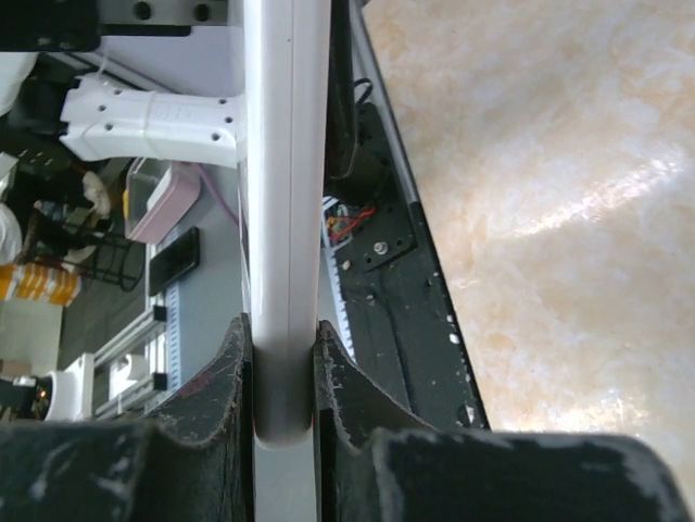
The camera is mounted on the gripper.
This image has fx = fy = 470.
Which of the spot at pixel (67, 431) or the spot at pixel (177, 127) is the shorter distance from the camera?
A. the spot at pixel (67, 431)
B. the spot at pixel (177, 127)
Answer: A. the spot at pixel (67, 431)
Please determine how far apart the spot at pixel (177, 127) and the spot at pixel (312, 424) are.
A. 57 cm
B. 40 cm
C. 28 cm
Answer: B. 40 cm
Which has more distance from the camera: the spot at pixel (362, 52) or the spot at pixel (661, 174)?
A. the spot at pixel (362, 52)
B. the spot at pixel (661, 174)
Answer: A. the spot at pixel (362, 52)
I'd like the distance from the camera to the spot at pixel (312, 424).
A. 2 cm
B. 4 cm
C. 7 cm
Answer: C. 7 cm
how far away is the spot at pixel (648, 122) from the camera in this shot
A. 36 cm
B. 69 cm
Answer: A. 36 cm
